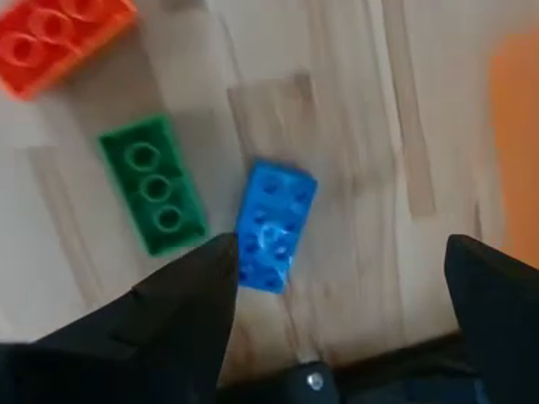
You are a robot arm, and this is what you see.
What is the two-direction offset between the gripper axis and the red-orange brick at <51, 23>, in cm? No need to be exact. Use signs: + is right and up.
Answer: [-12, 5]
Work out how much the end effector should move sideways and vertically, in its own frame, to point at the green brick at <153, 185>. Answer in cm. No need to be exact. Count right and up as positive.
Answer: [-8, -2]
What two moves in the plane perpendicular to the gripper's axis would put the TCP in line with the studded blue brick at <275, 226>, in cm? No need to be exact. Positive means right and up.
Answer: [-3, -5]
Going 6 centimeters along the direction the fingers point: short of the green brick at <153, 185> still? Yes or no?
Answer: yes
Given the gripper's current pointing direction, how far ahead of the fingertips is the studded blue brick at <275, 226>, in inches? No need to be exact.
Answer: 5
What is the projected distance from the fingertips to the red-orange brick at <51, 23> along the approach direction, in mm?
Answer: 104
